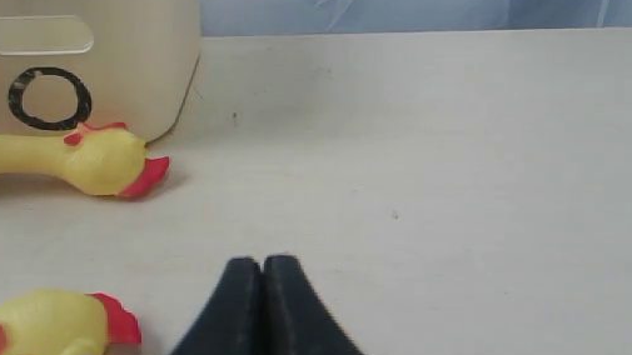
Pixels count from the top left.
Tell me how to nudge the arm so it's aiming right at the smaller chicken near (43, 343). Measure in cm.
left by 10.5 / down by 12.9
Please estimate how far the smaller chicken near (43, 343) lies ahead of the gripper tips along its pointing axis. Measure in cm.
15.0
